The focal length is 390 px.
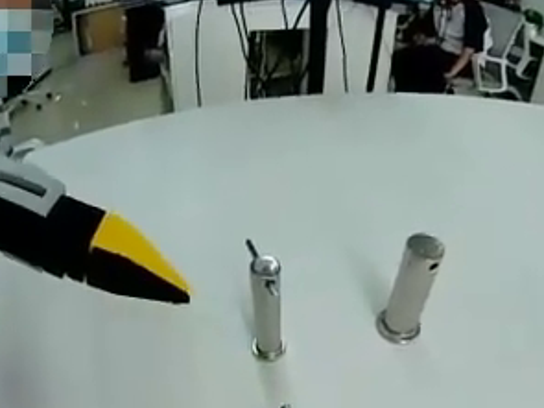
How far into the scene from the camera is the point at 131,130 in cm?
45.9

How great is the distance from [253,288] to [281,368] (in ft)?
0.176

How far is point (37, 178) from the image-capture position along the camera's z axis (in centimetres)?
15.1

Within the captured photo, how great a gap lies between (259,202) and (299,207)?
33mm

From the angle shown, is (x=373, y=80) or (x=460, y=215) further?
(x=373, y=80)

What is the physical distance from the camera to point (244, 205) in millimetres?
315

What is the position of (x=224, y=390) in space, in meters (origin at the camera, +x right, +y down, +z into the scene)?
(-0.026, 0.093, 0.181)

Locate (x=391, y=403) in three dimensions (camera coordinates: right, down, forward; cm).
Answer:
(6.1, 9.9, 17.3)

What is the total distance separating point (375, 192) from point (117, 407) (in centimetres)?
26.1

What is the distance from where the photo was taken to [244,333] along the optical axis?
0.696ft

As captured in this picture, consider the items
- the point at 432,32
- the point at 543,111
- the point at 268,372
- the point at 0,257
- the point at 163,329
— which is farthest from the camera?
the point at 432,32

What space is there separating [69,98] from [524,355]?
12.315 ft

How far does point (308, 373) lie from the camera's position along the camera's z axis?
0.620ft

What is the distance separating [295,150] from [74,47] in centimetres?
588.6

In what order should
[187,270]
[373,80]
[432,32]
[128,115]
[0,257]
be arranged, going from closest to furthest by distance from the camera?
[187,270], [0,257], [373,80], [432,32], [128,115]

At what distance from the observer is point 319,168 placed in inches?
14.36

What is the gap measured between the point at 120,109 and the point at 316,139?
2.654 meters

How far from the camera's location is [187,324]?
21.8 cm

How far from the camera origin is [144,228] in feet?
0.970

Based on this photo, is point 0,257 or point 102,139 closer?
point 0,257

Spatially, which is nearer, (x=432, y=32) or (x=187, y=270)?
(x=187, y=270)

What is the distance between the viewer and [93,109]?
280.3 cm

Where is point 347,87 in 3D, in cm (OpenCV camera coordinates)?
(38.8, -64.2, 203.2)
